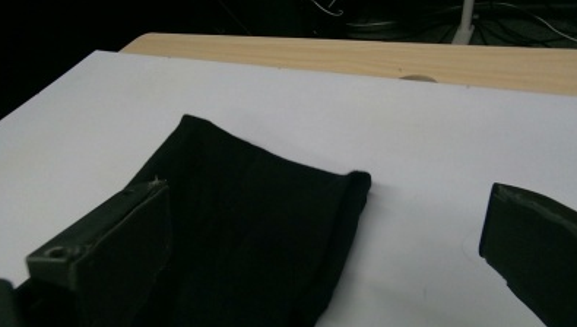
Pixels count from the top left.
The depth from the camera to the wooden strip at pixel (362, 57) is 0.379 m.
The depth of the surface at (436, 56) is 0.343 m.
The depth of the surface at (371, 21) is 1.673 m.
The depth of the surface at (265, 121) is 0.312 m.
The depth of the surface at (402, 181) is 0.226 m.
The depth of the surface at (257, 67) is 0.384 m.
